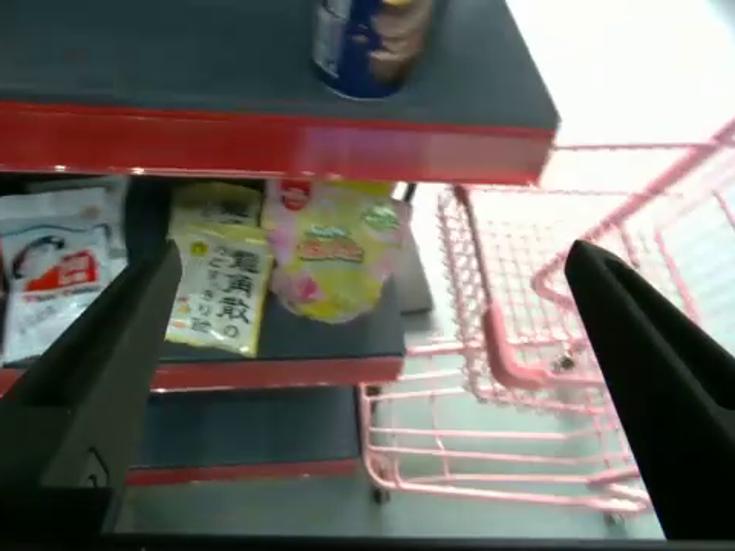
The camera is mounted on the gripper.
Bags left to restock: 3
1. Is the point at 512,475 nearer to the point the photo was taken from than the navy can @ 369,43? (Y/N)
N
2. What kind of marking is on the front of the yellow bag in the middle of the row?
It has dark Japanese writing printed on it.
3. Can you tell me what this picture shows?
A gripper's view of a dark shelf with red edges holding bagged snacks or sweets and a can, with a pink wire shopping cart standing beside it.
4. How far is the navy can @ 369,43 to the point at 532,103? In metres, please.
0.128 meters
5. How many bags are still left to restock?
There are 3 bags left to restock.
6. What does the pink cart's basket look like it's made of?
It looks like it's made of pink-coated metal wire.
